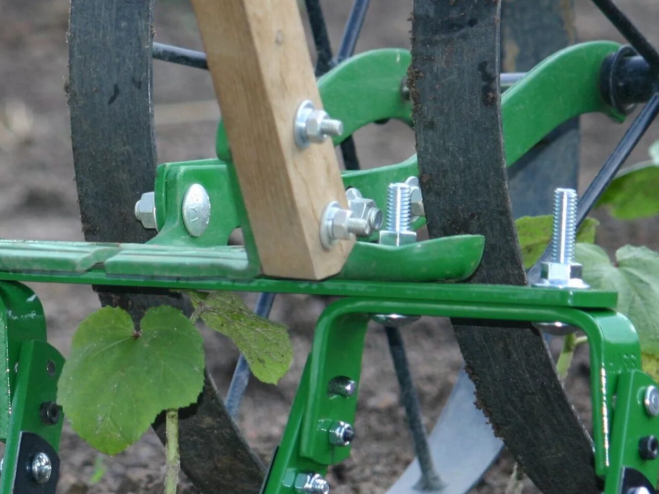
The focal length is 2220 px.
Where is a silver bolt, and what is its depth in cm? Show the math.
Position in the image: (563, 245)
Edges: (558, 285), (567, 187)
Span in the image = √((567 − 558)² + (285 − 187)²) = 98 px
Physical span ≈ 3.6 cm
Depth = focal length × physical span ÷ span in the image = 2220 × 3.6 ÷ 98 = 81.6 cm
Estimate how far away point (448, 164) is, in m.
0.838
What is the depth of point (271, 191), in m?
0.798
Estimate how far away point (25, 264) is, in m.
0.833
